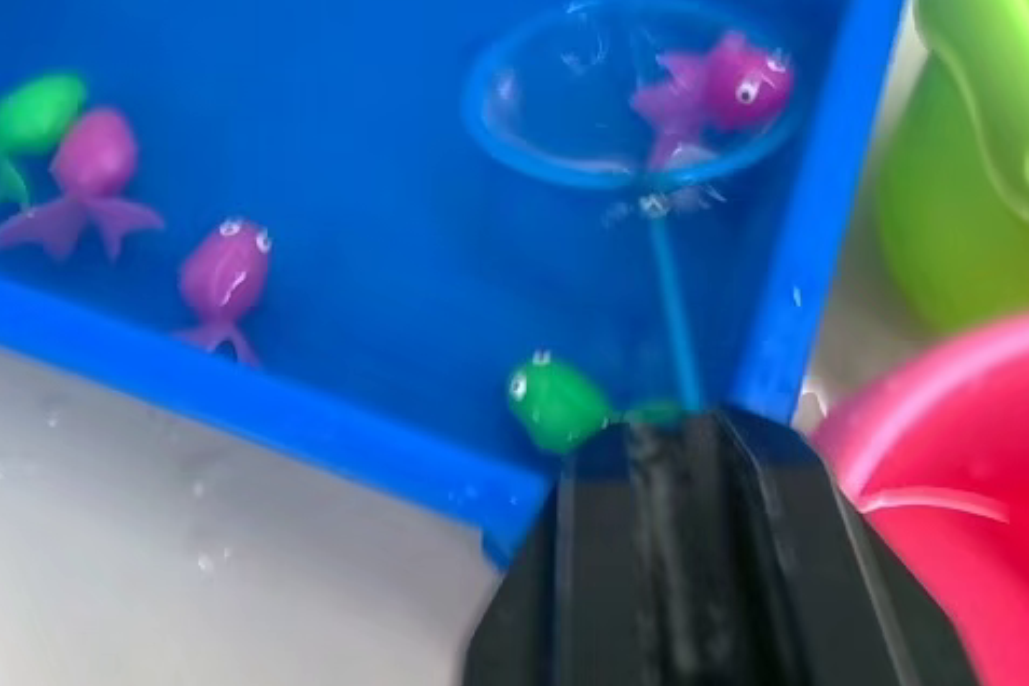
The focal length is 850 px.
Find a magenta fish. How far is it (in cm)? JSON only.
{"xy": [738, 85], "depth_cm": 19.1}
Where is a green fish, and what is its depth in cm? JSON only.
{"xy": [29, 121], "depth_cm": 19.3}
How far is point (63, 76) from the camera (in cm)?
20.8
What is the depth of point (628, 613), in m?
0.060
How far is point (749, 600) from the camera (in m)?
0.066
